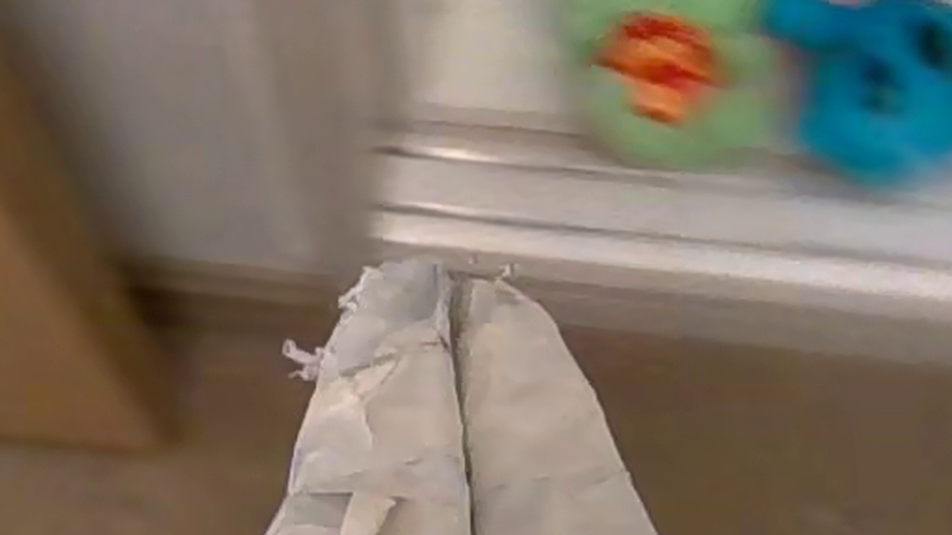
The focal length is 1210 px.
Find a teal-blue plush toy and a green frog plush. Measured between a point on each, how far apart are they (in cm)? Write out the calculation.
Teal-blue plush toy: pixel (906, 103), depth ≈ 65.8 cm
Green frog plush: pixel (666, 47), depth ≈ 70.3 cm
Difference in the image plane ≈ 12.6 cm
Depth difference = 70.3 - 65.8 = 4.5 cm
Total distance = sqrt(difference in the image plane^2 + depth difference^2) = sqrt(12.6^2 + 4.5^2) = 13.4 cm
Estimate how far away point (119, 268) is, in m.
0.777
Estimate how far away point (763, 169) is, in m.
0.754
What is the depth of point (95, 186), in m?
0.691
